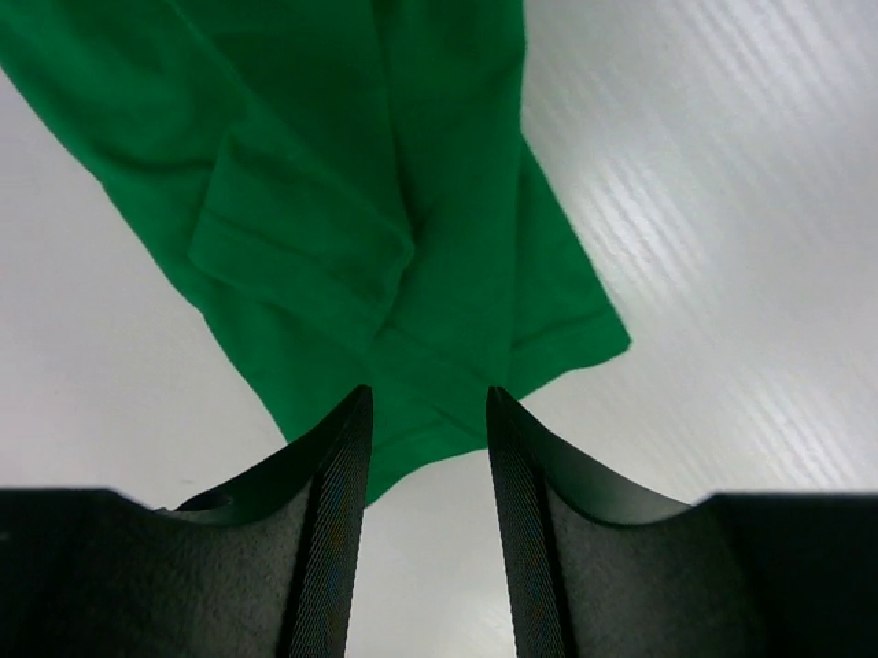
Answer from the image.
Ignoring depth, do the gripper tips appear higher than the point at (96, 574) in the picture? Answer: yes
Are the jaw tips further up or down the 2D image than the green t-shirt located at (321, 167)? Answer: down
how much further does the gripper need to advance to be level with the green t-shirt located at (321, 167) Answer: 7.9cm
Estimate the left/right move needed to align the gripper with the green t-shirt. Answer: left by 3.7cm
